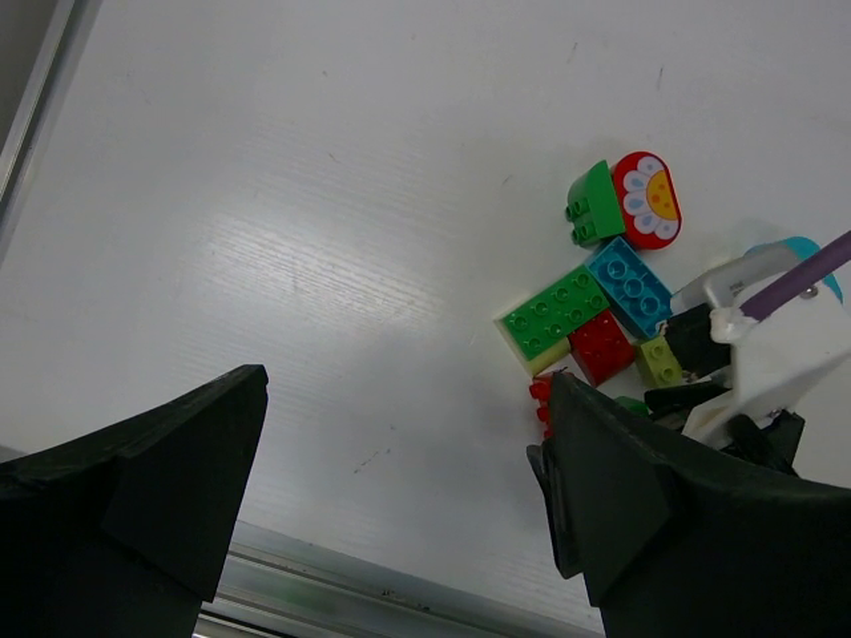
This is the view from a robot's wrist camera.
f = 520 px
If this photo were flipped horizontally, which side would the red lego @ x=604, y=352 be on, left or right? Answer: left
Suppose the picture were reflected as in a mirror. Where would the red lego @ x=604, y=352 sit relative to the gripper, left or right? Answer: left
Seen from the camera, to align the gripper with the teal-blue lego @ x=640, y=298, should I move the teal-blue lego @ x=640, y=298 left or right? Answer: left
